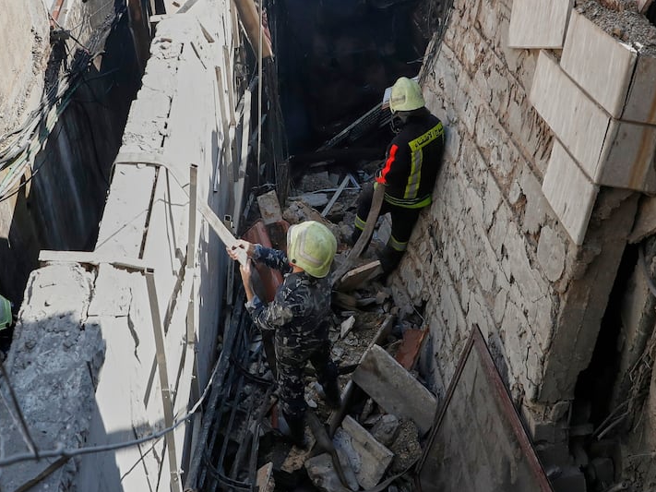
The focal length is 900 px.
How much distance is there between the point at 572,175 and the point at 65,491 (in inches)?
116

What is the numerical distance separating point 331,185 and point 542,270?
5.84 metres

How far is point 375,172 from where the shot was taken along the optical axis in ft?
35.8

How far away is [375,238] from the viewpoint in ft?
29.2

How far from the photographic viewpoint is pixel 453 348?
6757 millimetres

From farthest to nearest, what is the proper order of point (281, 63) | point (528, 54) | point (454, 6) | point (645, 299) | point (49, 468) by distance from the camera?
point (281, 63), point (454, 6), point (528, 54), point (645, 299), point (49, 468)

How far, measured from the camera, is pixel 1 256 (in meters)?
7.34

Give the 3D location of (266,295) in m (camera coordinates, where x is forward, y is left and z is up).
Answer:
(7.50, 0.52, -0.41)

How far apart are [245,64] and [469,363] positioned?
598 cm

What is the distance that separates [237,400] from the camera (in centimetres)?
731

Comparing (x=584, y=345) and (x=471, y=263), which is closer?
(x=584, y=345)

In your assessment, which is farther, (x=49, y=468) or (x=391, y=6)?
(x=391, y=6)

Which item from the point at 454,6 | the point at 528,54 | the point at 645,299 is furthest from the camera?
the point at 454,6

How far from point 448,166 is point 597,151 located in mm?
3007

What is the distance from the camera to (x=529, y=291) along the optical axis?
536 centimetres

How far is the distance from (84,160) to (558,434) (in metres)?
6.45

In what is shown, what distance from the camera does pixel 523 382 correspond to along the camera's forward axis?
536cm

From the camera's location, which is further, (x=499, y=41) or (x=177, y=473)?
(x=499, y=41)

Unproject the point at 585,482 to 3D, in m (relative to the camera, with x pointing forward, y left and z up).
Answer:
(5.15, -1.44, -1.32)

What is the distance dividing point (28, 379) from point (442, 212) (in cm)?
436

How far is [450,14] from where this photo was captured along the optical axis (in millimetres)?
8123

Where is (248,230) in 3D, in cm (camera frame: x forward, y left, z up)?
(892, 79, 16)

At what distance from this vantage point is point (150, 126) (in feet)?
19.5
